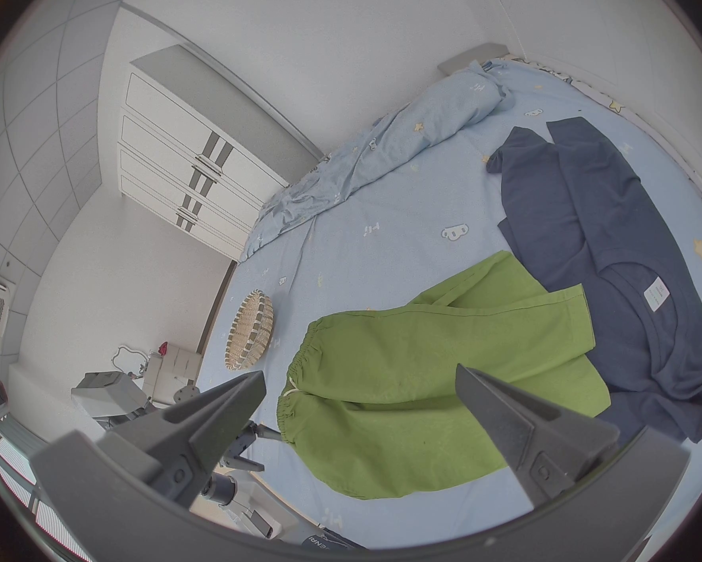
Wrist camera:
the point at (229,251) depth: 88.1 inches
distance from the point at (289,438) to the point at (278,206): 40.3 inches
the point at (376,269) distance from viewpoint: 17.8 inches
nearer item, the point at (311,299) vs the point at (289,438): the point at (289,438)
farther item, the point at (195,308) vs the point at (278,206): the point at (195,308)
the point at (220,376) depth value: 30.3 inches
